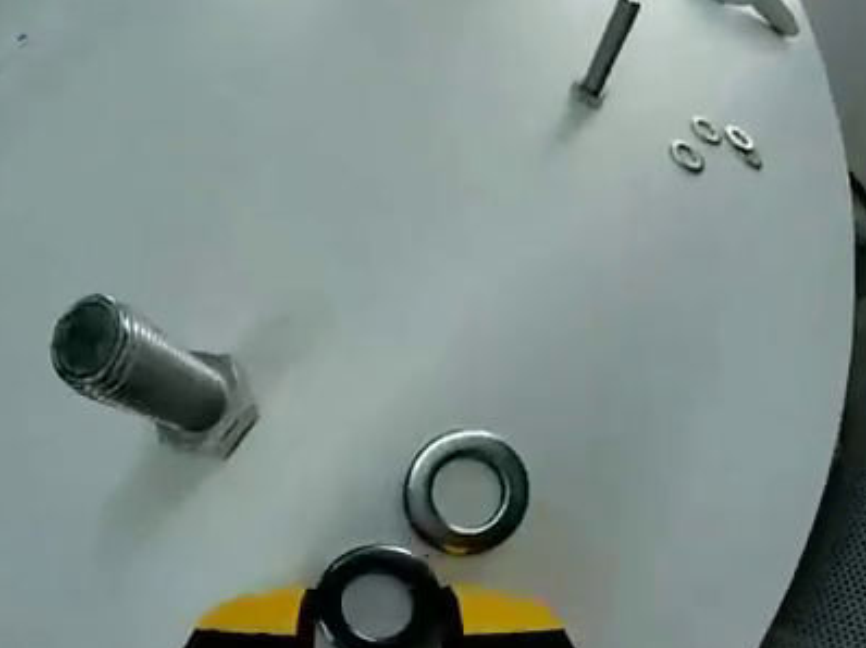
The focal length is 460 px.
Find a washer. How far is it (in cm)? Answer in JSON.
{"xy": [484, 446], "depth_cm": 13.2}
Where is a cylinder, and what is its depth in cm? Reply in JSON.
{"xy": [112, 353], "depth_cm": 7.2}
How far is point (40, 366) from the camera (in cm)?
14.2
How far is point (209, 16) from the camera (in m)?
0.188
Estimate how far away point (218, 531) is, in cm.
12.9
